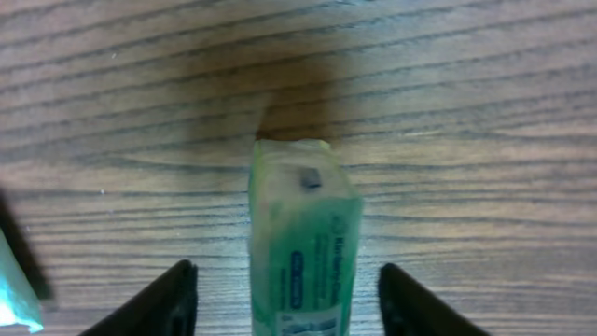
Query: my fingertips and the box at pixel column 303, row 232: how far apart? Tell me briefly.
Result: Around 4.0 cm, I'd say.
